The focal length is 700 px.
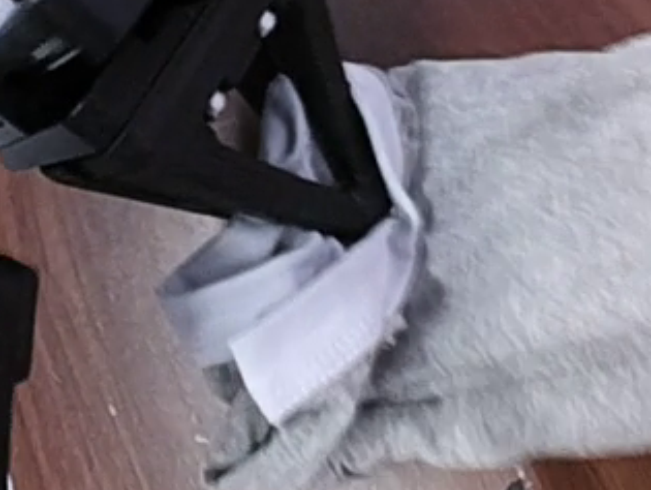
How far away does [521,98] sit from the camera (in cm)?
17.8

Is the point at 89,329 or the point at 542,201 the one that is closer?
the point at 542,201

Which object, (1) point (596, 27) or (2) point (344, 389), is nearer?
(2) point (344, 389)

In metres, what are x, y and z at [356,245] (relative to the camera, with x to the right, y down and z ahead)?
(0.007, 0.000, 0.164)

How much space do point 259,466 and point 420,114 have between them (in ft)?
0.331

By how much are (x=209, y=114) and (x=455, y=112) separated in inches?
3.19

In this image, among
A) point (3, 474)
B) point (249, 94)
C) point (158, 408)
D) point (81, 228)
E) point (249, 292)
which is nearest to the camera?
point (3, 474)

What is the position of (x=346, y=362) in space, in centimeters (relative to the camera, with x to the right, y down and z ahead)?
(0.4, 2.5, 14.9)

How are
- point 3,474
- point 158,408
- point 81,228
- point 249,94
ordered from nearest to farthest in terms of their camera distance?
1. point 3,474
2. point 249,94
3. point 158,408
4. point 81,228

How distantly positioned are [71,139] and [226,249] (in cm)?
5.1

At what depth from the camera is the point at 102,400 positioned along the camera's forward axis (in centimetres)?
21.3

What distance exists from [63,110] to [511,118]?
113 millimetres

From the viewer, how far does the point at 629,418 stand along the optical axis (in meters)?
0.152

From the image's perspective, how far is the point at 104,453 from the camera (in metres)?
0.209

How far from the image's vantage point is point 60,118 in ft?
0.399

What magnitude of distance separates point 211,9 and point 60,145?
0.121ft

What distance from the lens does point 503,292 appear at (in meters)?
0.170

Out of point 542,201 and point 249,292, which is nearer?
point 249,292

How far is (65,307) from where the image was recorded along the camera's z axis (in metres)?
0.226

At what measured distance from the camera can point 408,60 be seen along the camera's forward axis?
19.3cm

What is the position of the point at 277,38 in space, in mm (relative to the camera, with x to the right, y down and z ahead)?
(-11, -45, 148)

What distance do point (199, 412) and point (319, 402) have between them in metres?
0.064

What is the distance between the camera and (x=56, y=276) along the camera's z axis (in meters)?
0.231
